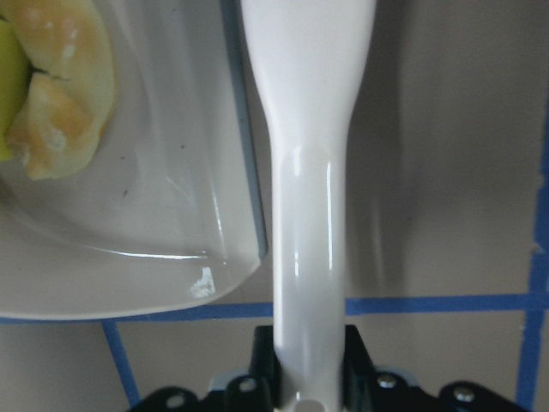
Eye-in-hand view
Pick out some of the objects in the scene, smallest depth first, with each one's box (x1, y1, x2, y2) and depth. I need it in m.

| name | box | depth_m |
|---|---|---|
| yellow object | [0, 19, 30, 161] | 0.171 |
| bread pastry | [0, 0, 116, 179] | 0.181 |
| blue tape | [516, 311, 545, 410] | 0.215 |
| white plate | [0, 0, 265, 319] | 0.215 |
| blue tape | [0, 293, 549, 324] | 0.245 |
| blue tape | [102, 320, 141, 407] | 0.257 |

